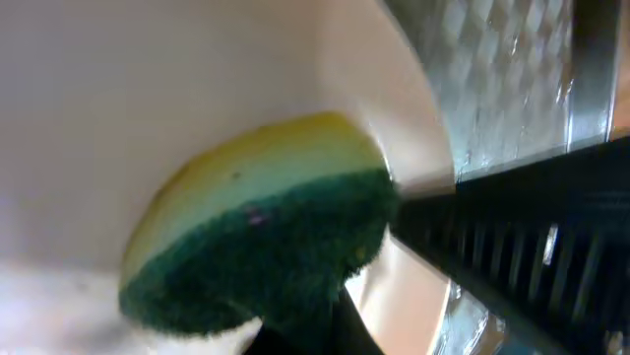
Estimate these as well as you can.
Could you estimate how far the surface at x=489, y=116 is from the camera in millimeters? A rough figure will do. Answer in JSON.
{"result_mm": 146}
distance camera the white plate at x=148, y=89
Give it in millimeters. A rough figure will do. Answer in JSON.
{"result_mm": 72}
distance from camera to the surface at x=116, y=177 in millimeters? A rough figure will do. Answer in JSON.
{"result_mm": 73}
